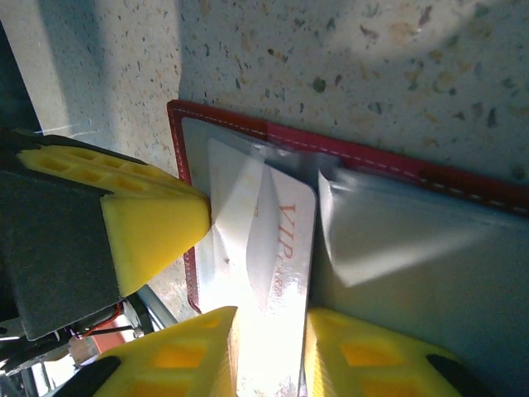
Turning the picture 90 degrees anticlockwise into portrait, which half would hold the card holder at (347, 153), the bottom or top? top
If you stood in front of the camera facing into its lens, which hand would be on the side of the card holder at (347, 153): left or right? left
